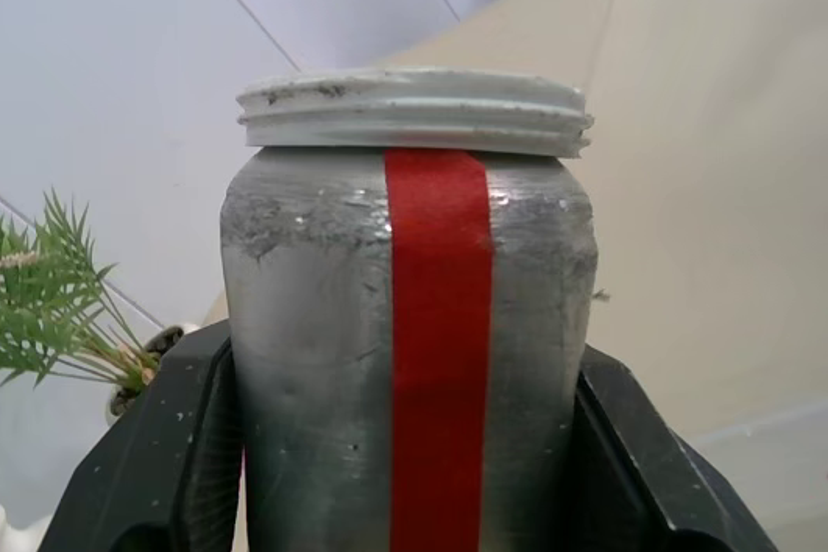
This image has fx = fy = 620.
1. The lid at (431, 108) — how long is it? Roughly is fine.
About 0.04 metres
